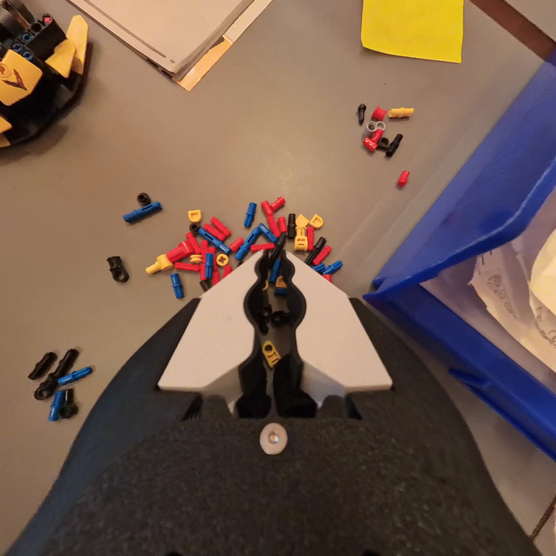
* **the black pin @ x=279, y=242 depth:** 152 millimetres.
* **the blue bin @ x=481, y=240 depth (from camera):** 62 millimetres.
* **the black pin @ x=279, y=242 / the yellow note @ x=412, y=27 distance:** 193 millimetres.
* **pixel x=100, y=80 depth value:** 160 millimetres.
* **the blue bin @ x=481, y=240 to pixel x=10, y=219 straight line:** 241 millimetres.
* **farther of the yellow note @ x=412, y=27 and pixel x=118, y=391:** The yellow note @ x=412, y=27.
